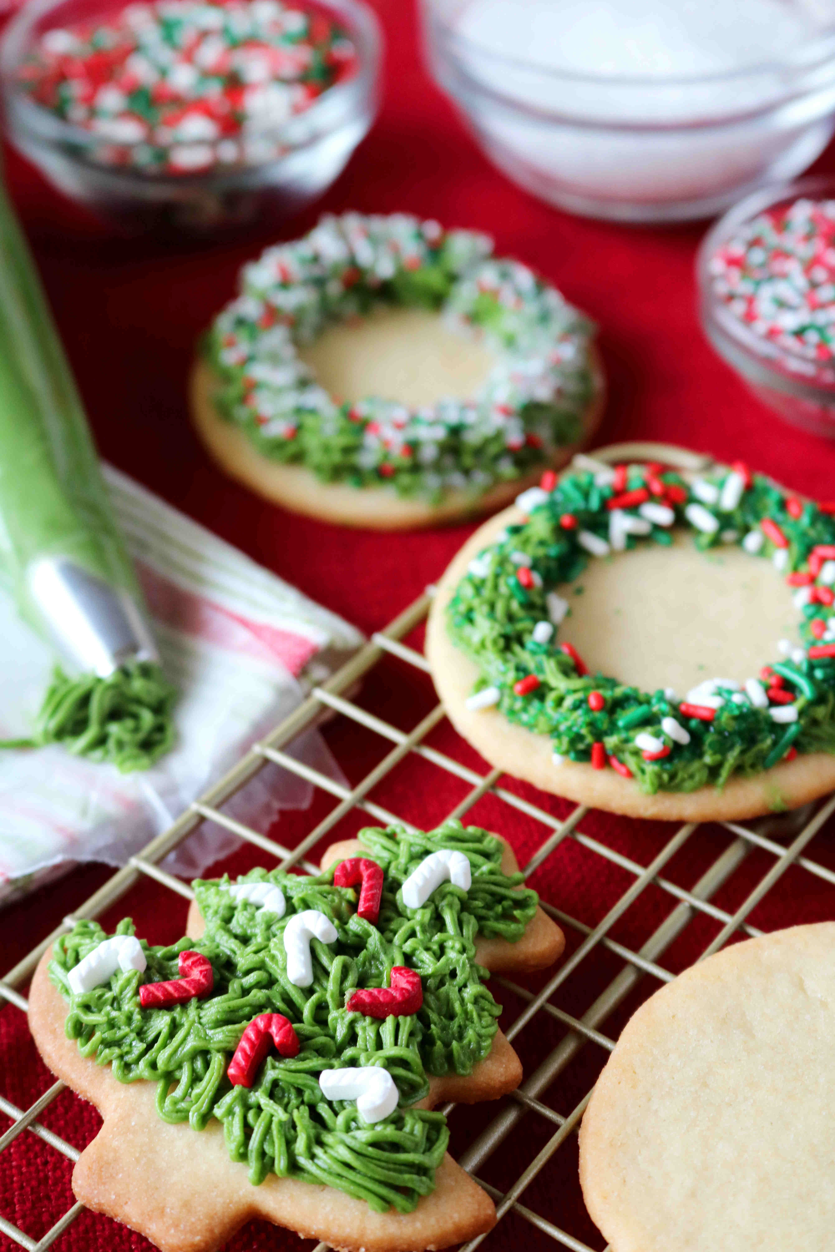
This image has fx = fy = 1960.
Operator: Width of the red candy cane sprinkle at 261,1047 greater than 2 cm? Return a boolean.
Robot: false
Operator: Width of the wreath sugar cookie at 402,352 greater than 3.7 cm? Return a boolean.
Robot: true
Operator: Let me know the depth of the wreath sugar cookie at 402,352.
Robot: 38.5 cm
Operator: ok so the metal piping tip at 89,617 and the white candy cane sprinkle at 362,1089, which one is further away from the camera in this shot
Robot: the metal piping tip
